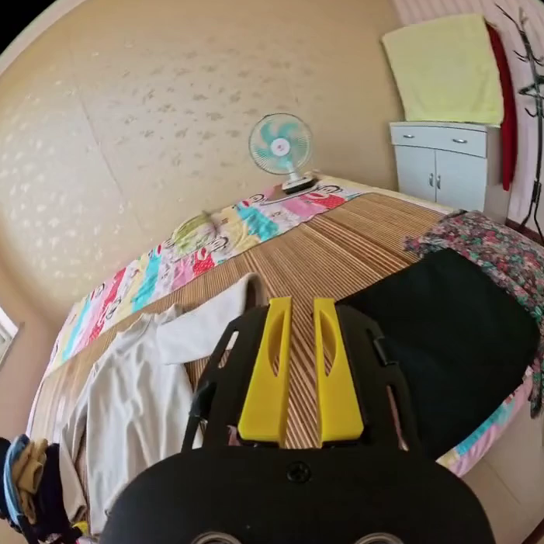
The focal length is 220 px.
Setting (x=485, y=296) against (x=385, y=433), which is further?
(x=485, y=296)

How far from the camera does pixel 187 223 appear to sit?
1.391 m

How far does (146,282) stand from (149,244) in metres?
0.568

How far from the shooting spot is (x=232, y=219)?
136.6 centimetres

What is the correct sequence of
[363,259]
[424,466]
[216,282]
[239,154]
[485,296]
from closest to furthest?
[424,466] < [485,296] < [363,259] < [216,282] < [239,154]

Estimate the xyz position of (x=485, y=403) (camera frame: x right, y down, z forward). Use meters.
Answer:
(0.287, 0.167, 0.165)

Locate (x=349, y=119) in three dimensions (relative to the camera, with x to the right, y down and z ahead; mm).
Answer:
(590, -1292, 1523)

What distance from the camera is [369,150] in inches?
66.04

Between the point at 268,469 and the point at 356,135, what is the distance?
2.094 meters

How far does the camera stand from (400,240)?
57.8cm

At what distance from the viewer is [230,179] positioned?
1539 millimetres

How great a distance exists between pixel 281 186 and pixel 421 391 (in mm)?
1563

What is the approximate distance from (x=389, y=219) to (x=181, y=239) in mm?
1153

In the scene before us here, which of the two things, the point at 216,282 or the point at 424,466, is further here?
the point at 216,282

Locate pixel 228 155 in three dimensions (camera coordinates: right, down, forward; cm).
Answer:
(-32.1, -83.0, 145.9)

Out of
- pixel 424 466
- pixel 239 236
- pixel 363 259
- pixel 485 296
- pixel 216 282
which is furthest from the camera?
pixel 239 236

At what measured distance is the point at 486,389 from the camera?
0.576 ft

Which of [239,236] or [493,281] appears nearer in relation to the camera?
[493,281]

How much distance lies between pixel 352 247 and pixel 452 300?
0.370m

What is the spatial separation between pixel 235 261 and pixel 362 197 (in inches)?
24.50

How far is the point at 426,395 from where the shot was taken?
0.220 meters

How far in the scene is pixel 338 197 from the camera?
1011mm

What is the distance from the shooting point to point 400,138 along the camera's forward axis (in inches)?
60.25
